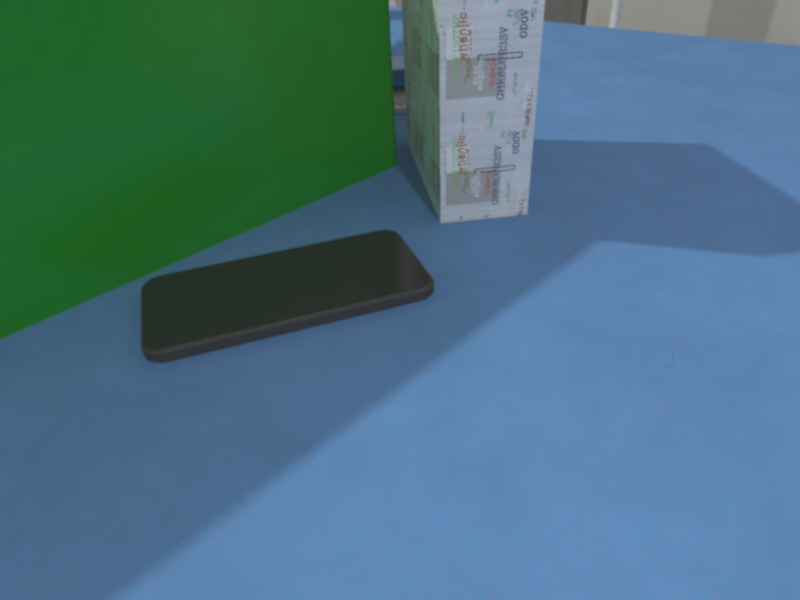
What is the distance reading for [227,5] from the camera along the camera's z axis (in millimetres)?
321

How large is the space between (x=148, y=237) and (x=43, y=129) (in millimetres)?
77

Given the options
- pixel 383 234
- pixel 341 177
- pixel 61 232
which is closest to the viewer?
pixel 61 232

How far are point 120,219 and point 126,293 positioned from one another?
0.133 ft

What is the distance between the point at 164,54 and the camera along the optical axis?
307mm

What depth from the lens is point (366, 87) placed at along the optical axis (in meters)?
0.412

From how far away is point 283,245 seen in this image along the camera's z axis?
0.368 meters

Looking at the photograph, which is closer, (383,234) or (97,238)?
(97,238)

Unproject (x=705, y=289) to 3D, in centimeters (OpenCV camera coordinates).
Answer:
(15.7, -0.5, 31.0)

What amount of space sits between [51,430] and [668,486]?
0.241m

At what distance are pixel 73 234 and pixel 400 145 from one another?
27.0 centimetres

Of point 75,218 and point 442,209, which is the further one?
point 442,209

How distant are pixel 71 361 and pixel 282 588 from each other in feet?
0.540

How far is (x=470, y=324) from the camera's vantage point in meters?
0.294

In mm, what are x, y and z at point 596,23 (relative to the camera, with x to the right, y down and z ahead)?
(1417, -1995, 4346)

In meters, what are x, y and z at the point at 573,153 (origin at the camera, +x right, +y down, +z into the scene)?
(0.134, -0.114, 0.467)

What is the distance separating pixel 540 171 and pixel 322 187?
0.523 feet

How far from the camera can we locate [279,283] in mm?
317

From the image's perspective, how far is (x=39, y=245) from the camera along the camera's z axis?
0.298 metres

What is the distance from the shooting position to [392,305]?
30.6cm

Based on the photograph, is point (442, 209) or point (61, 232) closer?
point (61, 232)

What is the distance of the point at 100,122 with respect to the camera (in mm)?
297

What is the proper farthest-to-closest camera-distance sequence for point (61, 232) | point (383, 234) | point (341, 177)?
point (341, 177)
point (383, 234)
point (61, 232)
